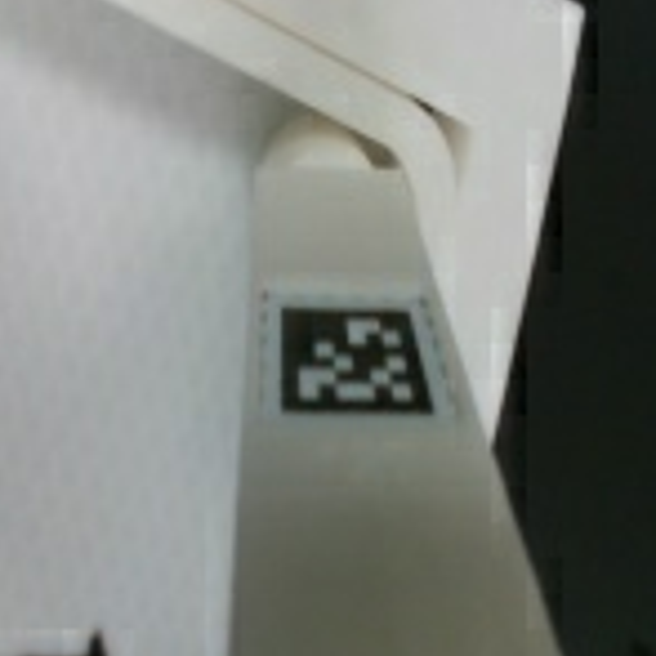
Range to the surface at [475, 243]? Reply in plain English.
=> Measured from the camera, the surface at [475, 243] is 6.4in away.
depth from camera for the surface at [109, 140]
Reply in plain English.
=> The z-distance from the camera to the surface at [109, 140] is 6.8in.
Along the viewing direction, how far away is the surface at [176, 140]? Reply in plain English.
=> Looking through the camera, the surface at [176, 140] is about 6.9in away.
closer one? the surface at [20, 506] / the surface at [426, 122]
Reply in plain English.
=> When the surface at [20, 506] and the surface at [426, 122] are compared by distance to the camera, the closer is the surface at [426, 122].
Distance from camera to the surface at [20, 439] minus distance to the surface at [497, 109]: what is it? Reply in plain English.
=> The front-to-back separation from the surface at [497, 109] back to the surface at [20, 439] is 1.0in.
